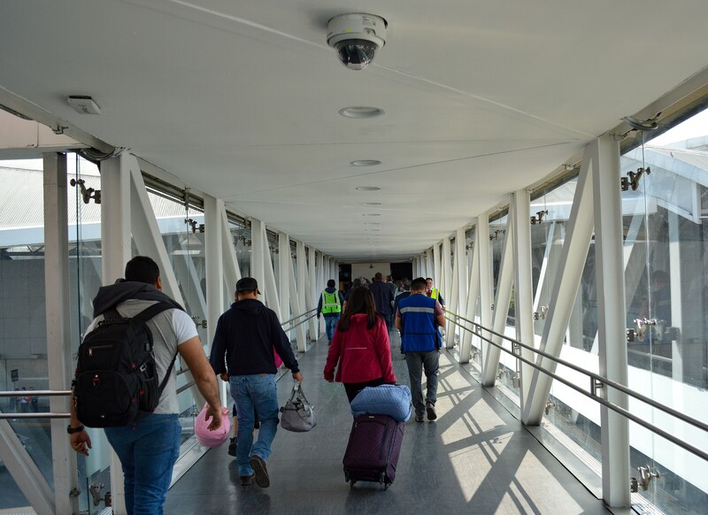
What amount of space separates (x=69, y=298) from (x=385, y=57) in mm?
2476

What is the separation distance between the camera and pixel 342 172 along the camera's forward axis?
16.8 ft

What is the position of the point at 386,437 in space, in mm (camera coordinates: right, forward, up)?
(212, 4203, -1184)

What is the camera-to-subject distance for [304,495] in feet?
13.4

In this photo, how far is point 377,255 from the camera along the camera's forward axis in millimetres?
20359

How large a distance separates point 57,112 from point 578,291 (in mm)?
3779

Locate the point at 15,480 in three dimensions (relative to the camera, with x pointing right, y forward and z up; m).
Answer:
(-1.92, 3.62, -1.26)

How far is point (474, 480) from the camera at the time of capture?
433 centimetres

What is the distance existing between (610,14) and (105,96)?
212 cm

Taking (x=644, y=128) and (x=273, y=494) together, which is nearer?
(x=644, y=128)

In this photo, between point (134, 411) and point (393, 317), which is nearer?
point (134, 411)

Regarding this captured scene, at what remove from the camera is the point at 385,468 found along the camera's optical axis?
4070 mm

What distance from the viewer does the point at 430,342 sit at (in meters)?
5.89

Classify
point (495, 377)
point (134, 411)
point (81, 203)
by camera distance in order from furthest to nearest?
point (495, 377)
point (81, 203)
point (134, 411)

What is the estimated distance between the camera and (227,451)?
17.2 feet

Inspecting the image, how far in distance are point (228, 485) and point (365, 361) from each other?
4.14 ft

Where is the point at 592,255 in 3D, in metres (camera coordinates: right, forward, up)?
(1.74, 4.65, 0.02)

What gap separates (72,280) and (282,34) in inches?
92.8

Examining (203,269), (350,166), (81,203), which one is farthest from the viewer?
(203,269)

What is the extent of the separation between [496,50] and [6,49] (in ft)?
5.83

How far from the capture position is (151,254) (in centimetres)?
460

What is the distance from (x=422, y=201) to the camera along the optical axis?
7.13m

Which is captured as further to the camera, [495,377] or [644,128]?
[495,377]
